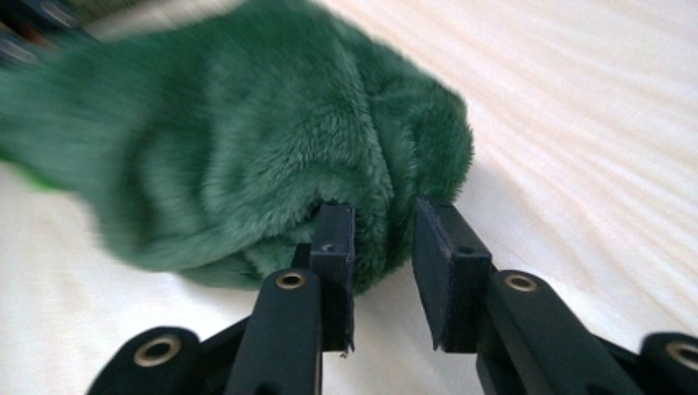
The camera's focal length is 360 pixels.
Q: Please give distance of the point at (595, 265) from the point at (325, 175). I need it in inches. Answer in a sentence.
A: It's about 4.6 inches.
Q: Which is nearer to us in this shot, the point at (674, 134) or the point at (311, 152)? Answer in a sentence.
A: Pretty sure it's the point at (311, 152).
Q: Camera-to-point at (646, 48) range in inches? Answer in a sentence.
A: It's roughly 7.8 inches from the lens.
Q: Which of the point at (152, 135) and the point at (595, 265) is the camera farther from? Answer in a sentence.
A: My answer is the point at (595, 265).
Q: Quick one: depth of the point at (325, 175) in inches? Answer in a sentence.
A: I'd estimate 3.7 inches.
Q: Is the point at (578, 111) more distant from the camera than 10 inches? (Y/N)
A: N.
